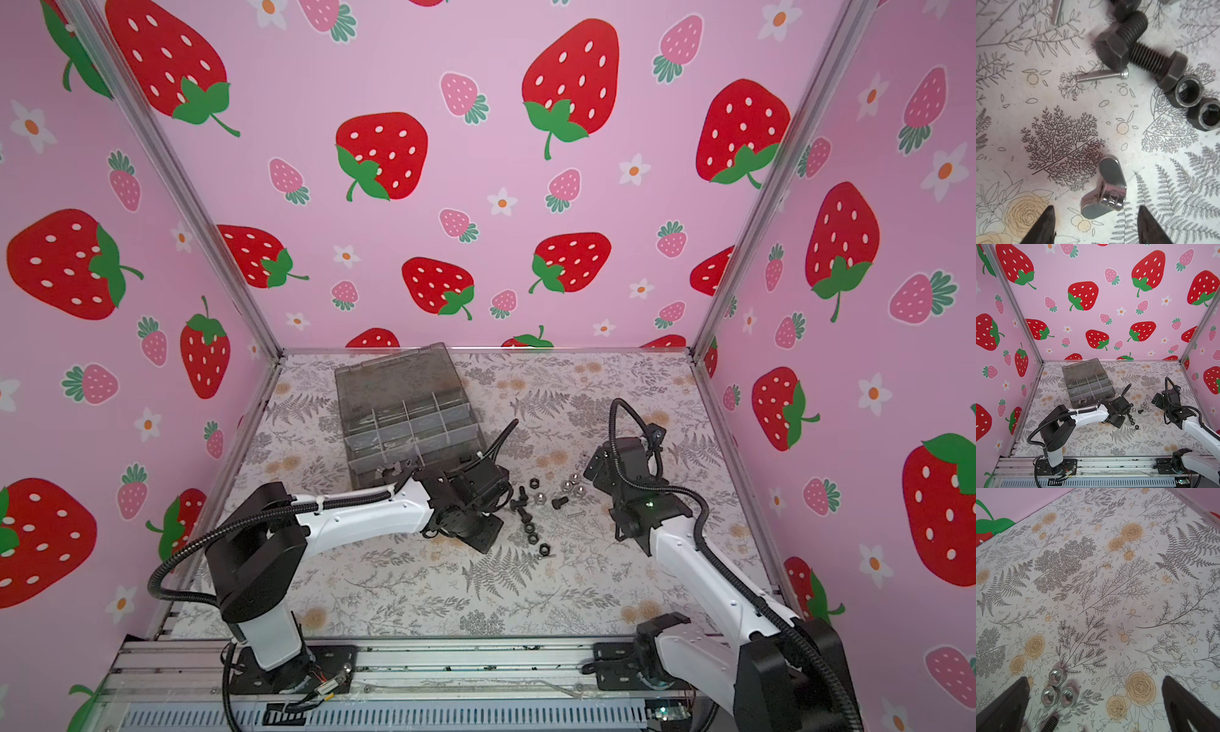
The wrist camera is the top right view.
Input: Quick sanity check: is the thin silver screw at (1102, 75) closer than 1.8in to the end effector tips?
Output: no
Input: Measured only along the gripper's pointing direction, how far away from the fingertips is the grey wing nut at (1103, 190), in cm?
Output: roughly 2.1cm
